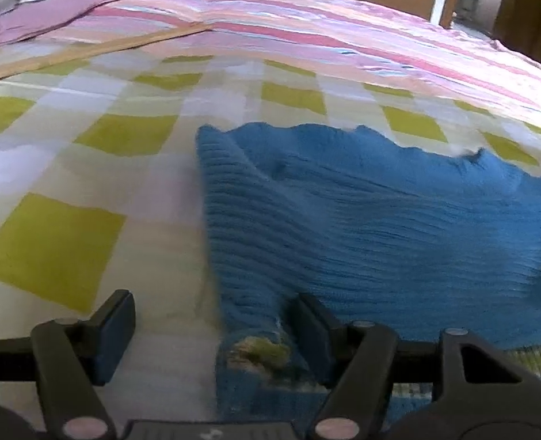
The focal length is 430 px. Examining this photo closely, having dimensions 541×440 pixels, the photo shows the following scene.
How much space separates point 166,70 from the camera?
1.233ft

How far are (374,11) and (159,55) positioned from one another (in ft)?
2.33

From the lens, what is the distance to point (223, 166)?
0.20 m

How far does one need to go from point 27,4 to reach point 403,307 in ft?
1.79

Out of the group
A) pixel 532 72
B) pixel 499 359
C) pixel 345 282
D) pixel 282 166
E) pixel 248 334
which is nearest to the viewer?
pixel 499 359

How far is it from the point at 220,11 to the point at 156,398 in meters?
0.65

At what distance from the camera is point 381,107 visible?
38.8 centimetres

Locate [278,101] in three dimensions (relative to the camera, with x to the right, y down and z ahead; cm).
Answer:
(0.8, -9.7, 34.5)

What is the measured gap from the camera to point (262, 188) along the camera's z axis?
194 millimetres

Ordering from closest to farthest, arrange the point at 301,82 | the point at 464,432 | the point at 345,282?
the point at 464,432
the point at 345,282
the point at 301,82

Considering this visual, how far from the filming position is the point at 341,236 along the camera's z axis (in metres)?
0.19

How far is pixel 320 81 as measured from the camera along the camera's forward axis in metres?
0.42

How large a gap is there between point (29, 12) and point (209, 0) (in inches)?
14.54

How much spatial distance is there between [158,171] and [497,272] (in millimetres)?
187

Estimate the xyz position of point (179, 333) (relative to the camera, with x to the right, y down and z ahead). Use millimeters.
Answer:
(-33, 43, 156)

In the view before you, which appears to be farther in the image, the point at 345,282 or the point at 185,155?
the point at 185,155

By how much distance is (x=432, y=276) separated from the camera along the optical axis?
18.6 cm

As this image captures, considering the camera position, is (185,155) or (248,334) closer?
(248,334)

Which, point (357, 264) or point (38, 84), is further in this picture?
point (38, 84)

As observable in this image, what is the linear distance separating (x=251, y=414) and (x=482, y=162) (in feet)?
0.90

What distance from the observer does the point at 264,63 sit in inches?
16.98

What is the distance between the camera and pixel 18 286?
151 millimetres

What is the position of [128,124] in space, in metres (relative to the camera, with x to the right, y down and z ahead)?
(-0.093, -0.064, 0.269)
